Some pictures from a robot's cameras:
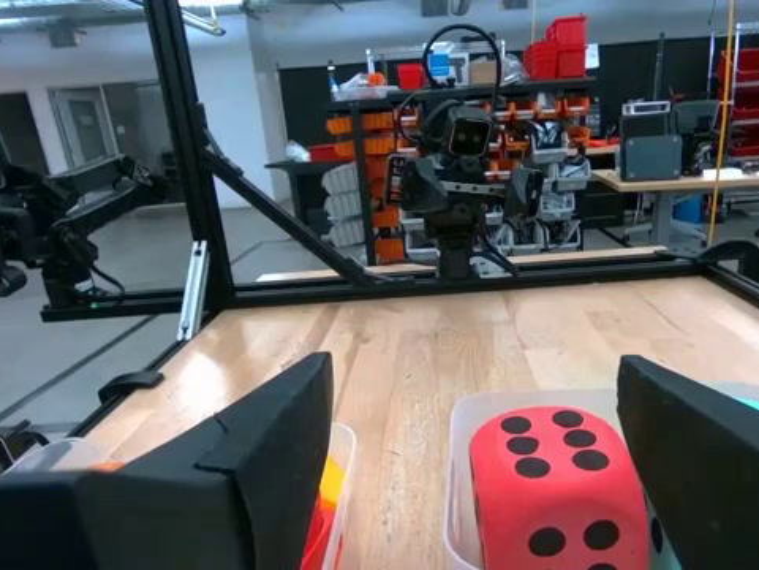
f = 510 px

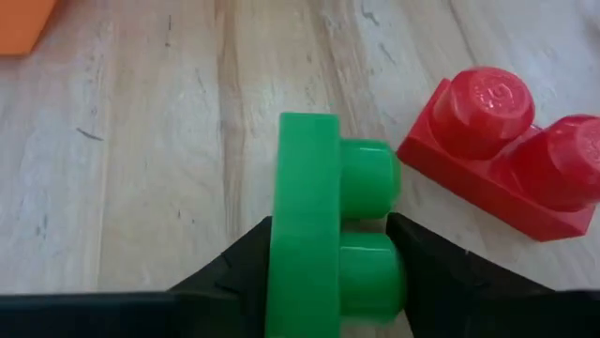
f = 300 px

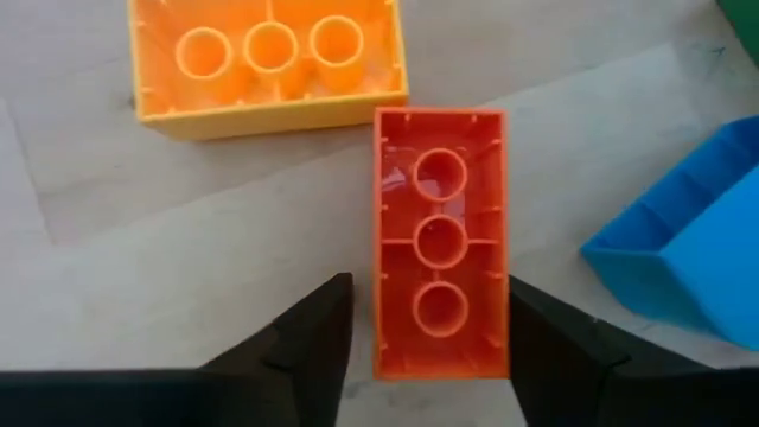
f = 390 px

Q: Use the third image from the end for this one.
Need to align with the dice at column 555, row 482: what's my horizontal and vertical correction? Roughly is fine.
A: About 0.05 m right and 0.11 m down.
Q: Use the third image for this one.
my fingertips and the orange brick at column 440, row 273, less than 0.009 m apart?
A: no
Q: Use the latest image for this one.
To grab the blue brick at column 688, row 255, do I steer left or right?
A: Right, no doubt.
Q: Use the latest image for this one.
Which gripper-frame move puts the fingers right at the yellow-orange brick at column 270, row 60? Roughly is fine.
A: 0.04 m left, 0.06 m up and 0.00 m back to get there.
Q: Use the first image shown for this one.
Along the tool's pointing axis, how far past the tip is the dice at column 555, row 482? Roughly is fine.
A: Close to 0.09 m.
